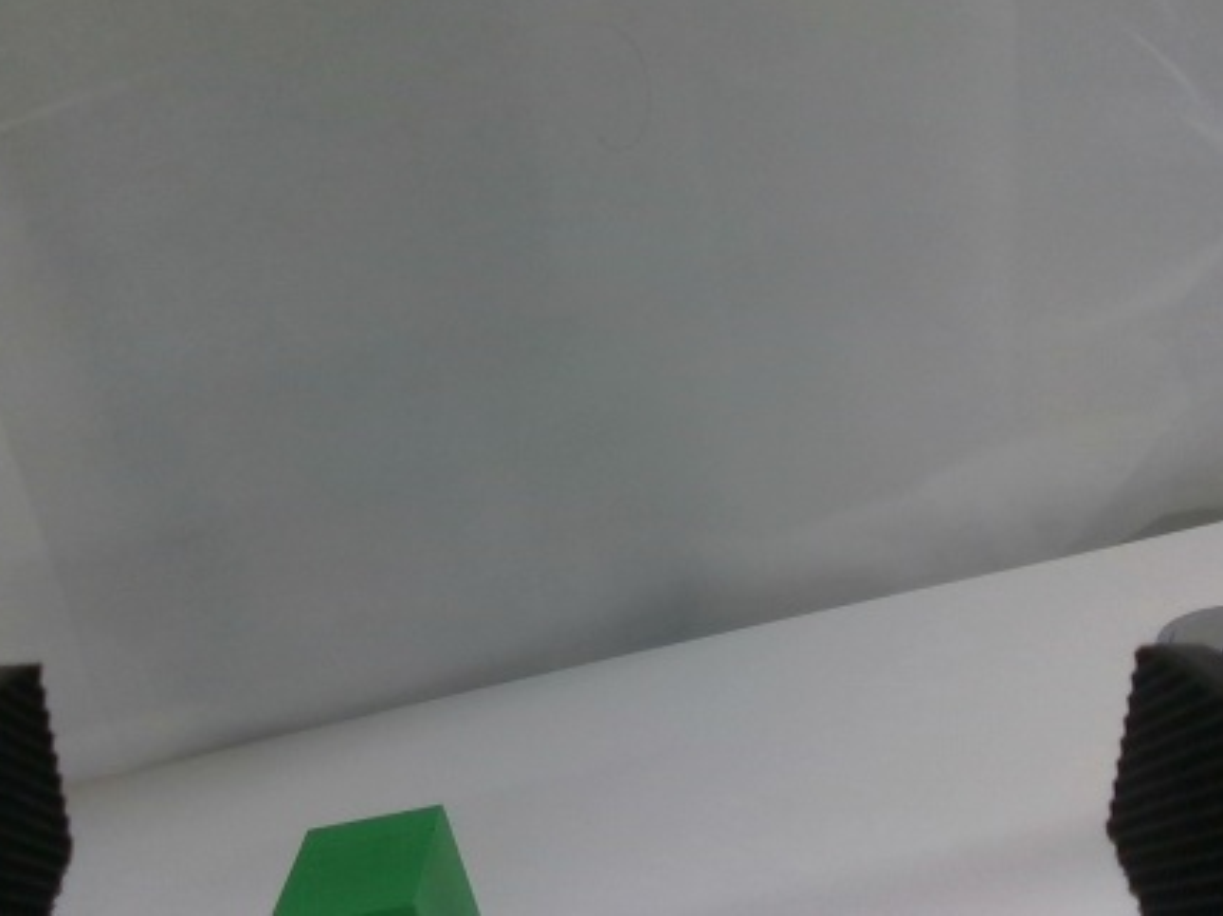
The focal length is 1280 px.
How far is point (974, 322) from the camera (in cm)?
59.0
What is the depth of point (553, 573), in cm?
61.6
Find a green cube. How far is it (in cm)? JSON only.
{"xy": [376, 869], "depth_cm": 41.3}
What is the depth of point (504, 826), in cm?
50.3
